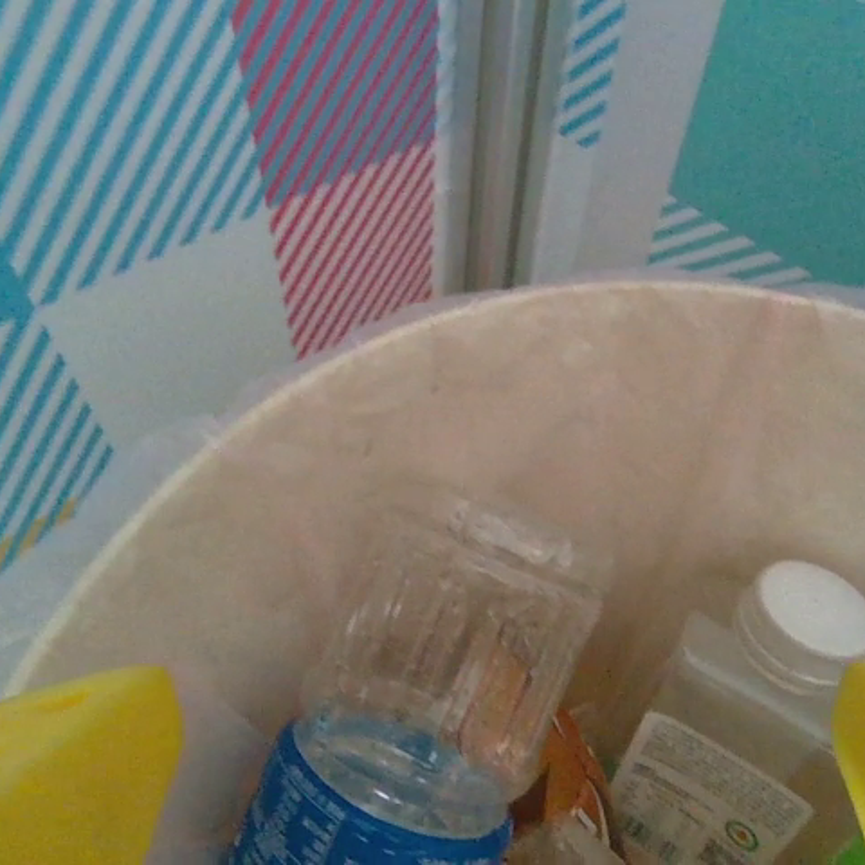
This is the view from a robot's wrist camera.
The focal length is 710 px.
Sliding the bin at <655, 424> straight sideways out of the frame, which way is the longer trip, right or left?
left
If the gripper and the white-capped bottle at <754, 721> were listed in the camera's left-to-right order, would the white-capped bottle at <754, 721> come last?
yes
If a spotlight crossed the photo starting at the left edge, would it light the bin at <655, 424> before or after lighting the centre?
after
